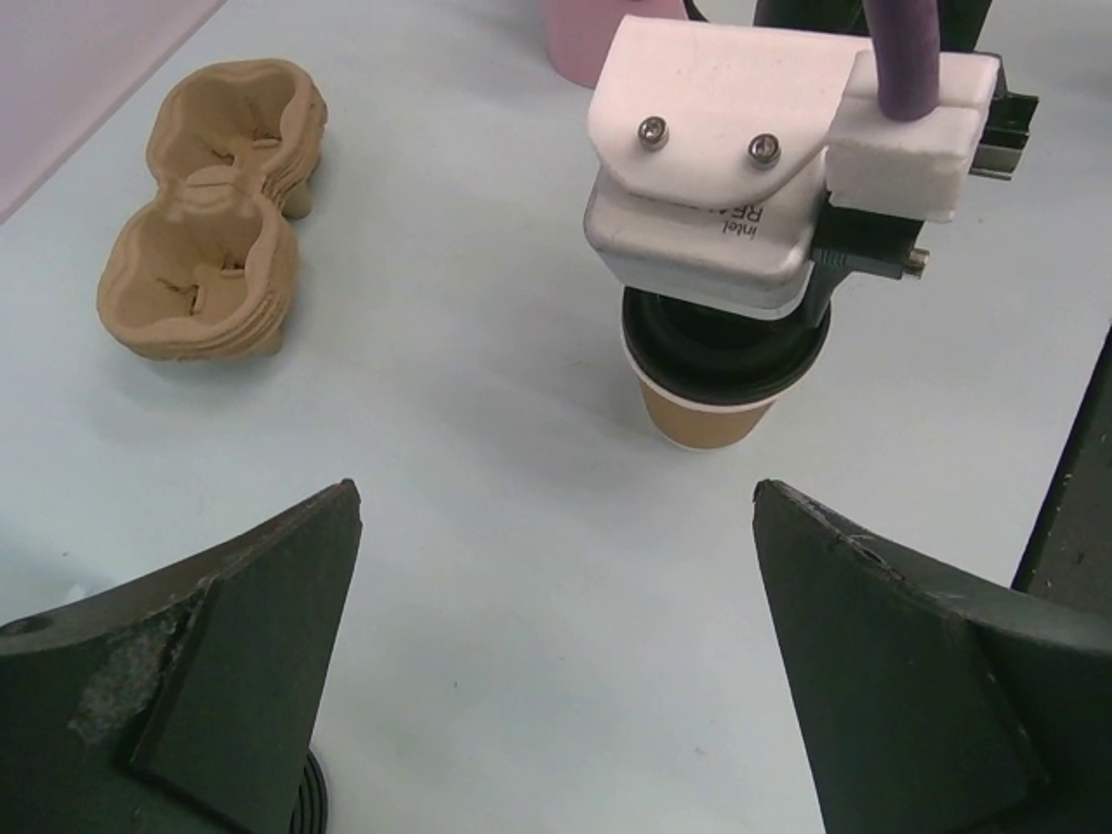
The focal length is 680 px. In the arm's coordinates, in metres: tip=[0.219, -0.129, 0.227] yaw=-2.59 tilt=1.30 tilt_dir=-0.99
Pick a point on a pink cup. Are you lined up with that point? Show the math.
Pink cup: at (581, 26)
Where the gripper would land if lowered vertically: (616, 626)
Gap right in the image ~ -0.004 m
Gap up in the image ~ 0.376 m
Image right, in the arm's axes = (cos(yaw), sin(yaw)) = (cos(-2.59), sin(-2.59)) = (-0.852, -0.524)
Image up, in the arm's axes = (-sin(yaw), cos(yaw)) = (0.524, -0.852)
Move = gap right * image right + gap up * image up = -0.004 * (-0.852, -0.524) + 0.376 * (0.524, -0.852) = (0.200, -0.318) m
New position = tip + move = (0.219, -0.129) + (0.200, -0.318) = (0.419, -0.447) m
Distance to move = sqrt(0.200**2 + (-0.318)**2) = 0.376 m
Lined up (within 0.02 m)? 0.376 >= 0.02, so no
